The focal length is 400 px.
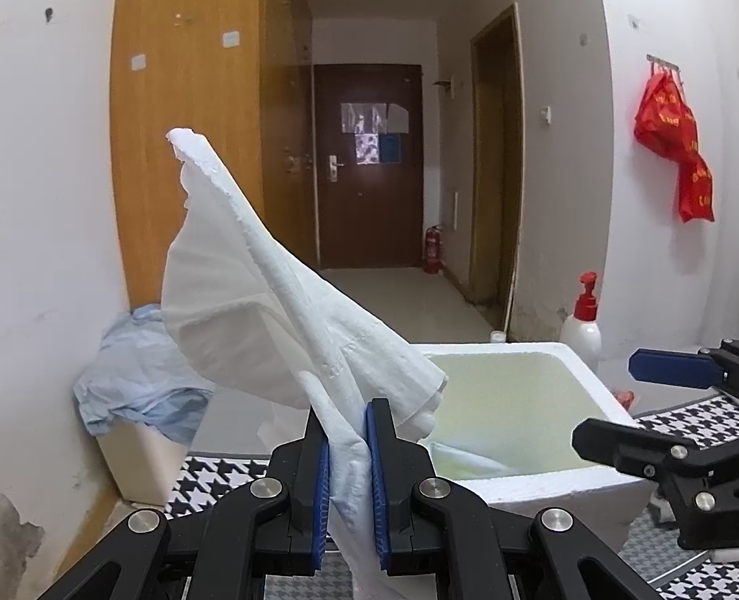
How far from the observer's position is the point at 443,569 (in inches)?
2.59

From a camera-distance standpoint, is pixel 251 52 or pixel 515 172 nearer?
pixel 251 52

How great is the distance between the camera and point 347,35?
10.697 feet

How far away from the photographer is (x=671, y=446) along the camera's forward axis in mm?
108

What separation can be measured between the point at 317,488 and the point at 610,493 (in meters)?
0.171

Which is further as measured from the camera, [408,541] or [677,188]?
[677,188]

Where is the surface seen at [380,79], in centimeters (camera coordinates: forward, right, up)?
(342.5, 12.6, 212.3)

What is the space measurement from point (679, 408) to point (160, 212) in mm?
1552

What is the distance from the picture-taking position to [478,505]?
7.3 cm

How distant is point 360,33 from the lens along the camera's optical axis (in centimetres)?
325.7

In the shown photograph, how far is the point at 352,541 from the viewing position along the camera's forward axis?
0.096 metres

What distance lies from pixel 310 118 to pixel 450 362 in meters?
3.360

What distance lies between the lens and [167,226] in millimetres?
1298

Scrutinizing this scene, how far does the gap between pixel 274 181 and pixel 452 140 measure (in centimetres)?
225.0

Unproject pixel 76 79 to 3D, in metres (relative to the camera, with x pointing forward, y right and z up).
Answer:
(0.879, -0.934, 0.726)

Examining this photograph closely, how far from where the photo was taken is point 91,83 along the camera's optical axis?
3.181 ft

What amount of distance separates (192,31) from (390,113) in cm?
274.9

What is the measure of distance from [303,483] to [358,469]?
21 millimetres

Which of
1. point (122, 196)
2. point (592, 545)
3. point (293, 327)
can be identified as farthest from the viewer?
point (122, 196)

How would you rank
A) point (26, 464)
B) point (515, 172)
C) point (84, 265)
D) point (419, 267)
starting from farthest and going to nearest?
point (419, 267) → point (515, 172) → point (84, 265) → point (26, 464)

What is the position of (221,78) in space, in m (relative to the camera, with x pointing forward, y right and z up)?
(1.140, -0.493, 0.759)

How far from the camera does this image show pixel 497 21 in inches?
75.12
